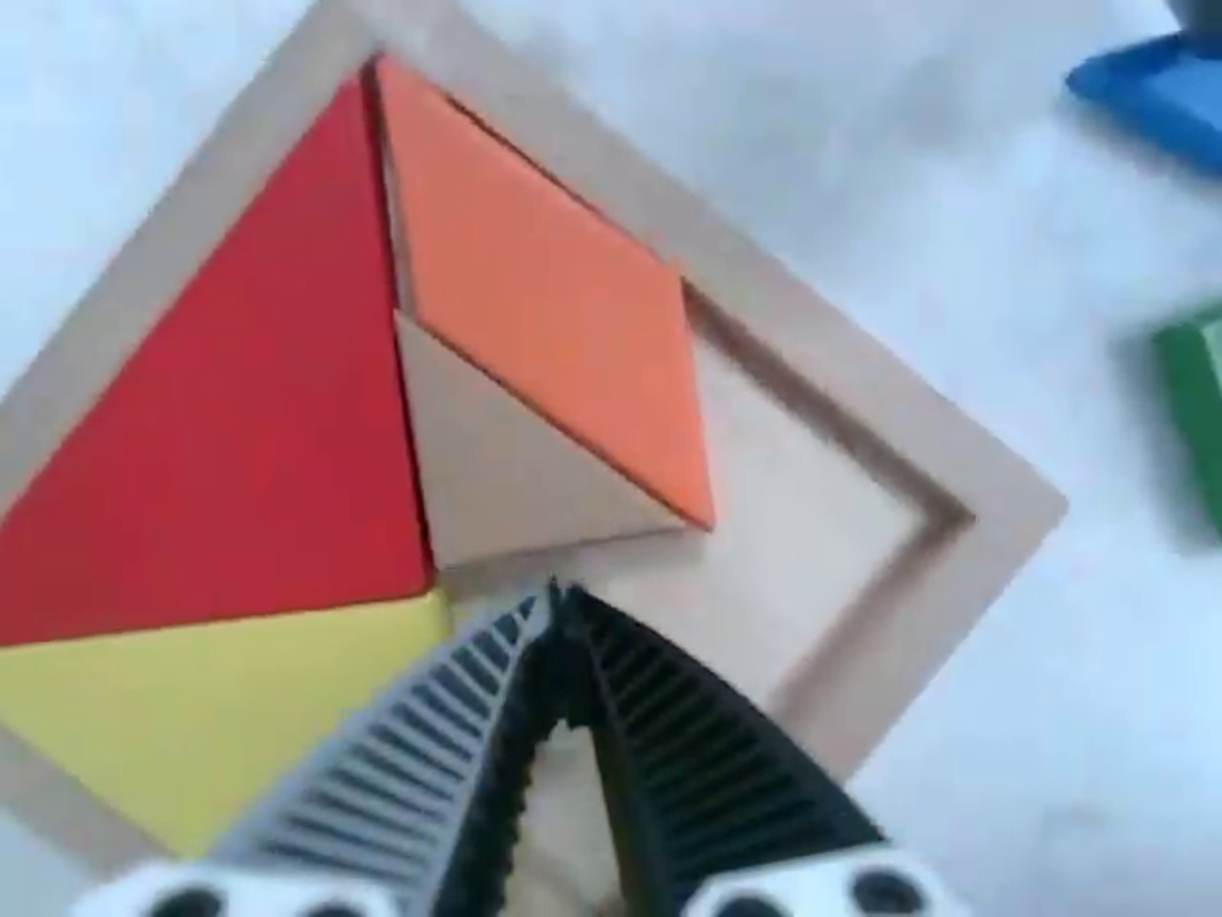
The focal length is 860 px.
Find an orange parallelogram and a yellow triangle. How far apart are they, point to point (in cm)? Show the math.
Orange parallelogram: pixel (556, 287), depth: about 11.3 cm
Yellow triangle: pixel (174, 717), depth: about 11.5 cm
Offset across the image: about 7.6 cm
Depth offset = 11.5 - 11.3 = 0.2 cm
Distance = sqrt(offset across the image^2 + depth offset^2) = sqrt(7.6^2 + 0.2^2) = 7.6 cm
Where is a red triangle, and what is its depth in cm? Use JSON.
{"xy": [230, 419], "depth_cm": 11.3}
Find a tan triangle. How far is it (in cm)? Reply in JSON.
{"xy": [501, 467], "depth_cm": 11.3}
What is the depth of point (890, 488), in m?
0.122
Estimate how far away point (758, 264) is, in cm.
11.8
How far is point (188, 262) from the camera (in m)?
0.115
